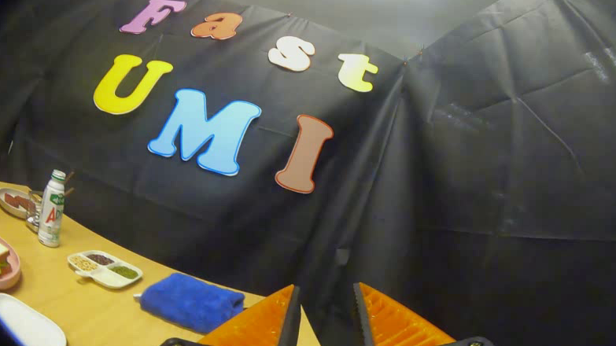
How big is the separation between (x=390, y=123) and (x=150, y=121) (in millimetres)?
987

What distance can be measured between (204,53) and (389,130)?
910 mm

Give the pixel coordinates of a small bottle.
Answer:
(52, 208)

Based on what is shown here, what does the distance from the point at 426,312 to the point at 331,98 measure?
3.171 ft

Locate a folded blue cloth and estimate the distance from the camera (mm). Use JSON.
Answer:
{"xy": [189, 302], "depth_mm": 378}

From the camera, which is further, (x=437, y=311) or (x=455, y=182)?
(x=455, y=182)

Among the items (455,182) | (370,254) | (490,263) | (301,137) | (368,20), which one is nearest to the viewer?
(490,263)

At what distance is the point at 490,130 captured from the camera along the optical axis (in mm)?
514

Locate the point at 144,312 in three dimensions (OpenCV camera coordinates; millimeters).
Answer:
(-317, 291, 341)

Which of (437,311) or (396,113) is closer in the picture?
(437,311)

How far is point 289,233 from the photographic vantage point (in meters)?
0.879

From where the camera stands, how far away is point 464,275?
0.419 meters

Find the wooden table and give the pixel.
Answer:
(109,340)

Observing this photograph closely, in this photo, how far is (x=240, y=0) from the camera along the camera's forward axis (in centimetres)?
111.7

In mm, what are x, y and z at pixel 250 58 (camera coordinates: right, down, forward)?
(-262, -581, 1022)

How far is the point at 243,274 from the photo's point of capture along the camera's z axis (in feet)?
2.627

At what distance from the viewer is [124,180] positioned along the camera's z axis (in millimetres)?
764

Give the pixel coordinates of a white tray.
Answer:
(29, 328)

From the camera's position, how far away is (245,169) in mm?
894

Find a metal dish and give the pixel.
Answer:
(16, 201)

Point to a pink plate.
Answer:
(9, 277)

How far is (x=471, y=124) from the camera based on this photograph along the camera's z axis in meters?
0.594

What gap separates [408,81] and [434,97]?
1.113ft
